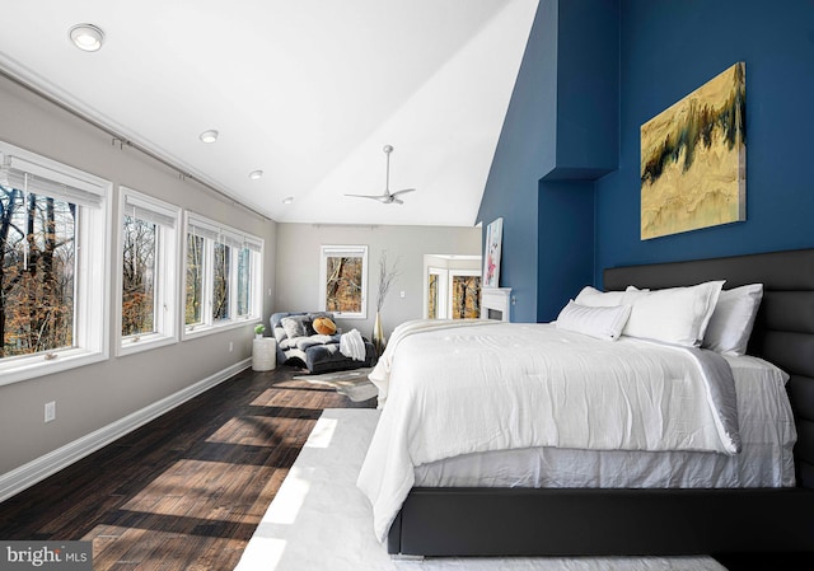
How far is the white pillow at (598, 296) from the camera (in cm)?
286.1
